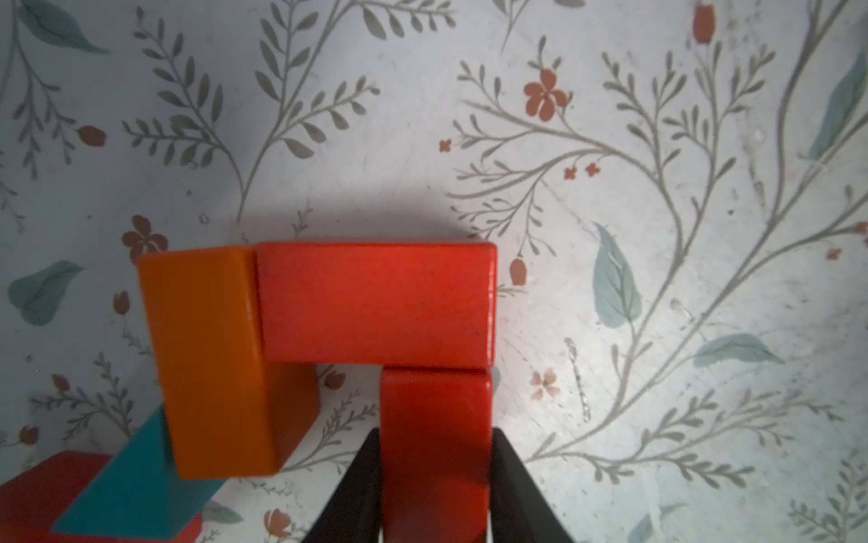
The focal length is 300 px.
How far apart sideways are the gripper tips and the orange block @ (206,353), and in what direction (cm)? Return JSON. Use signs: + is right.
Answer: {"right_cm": -5.9}
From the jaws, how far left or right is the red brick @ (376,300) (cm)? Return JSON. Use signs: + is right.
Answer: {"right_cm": -1.4}
